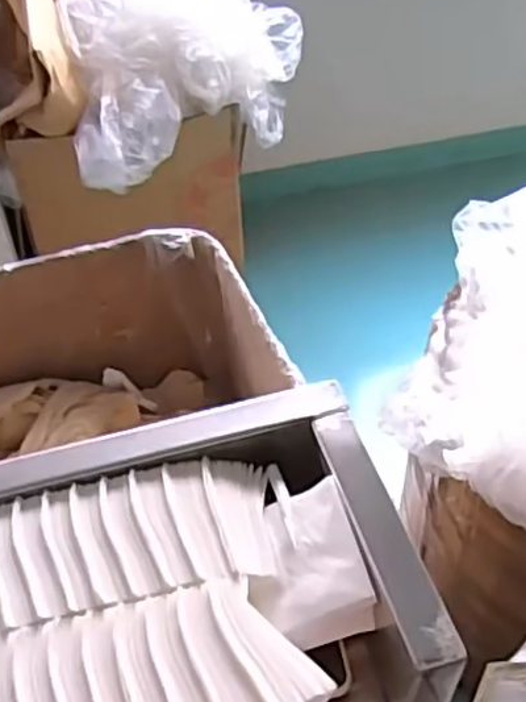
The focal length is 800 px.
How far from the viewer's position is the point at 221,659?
485 millimetres

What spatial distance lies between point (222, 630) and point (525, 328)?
0.751 metres

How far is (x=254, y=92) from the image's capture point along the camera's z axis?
5.567 feet

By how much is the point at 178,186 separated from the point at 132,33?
345 millimetres

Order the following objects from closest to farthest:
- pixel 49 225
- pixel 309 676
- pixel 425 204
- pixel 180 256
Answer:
pixel 309 676 → pixel 180 256 → pixel 49 225 → pixel 425 204

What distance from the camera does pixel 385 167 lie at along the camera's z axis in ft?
9.238

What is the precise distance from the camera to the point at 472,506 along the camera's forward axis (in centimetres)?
105.1

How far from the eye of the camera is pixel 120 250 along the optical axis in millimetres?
1054

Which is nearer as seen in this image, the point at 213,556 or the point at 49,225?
the point at 213,556

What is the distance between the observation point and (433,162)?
9.076 feet

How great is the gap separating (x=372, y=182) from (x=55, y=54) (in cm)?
156.6

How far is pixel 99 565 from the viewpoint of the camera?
0.528 meters

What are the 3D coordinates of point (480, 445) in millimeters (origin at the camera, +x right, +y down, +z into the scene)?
(241, 105, 890)

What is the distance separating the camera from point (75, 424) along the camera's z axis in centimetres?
105.8

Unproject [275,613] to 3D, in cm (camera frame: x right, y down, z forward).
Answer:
(0.8, 17.3, 52.9)

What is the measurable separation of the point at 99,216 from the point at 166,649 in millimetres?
1434

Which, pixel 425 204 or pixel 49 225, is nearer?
pixel 49 225

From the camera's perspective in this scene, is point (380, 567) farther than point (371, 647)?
No

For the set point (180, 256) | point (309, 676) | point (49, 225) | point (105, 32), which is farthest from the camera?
point (49, 225)

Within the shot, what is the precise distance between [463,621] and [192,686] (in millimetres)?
812

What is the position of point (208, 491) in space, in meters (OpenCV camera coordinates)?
(-0.039, 0.101, 0.572)

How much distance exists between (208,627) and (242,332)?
536 mm

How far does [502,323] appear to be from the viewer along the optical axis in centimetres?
111.6
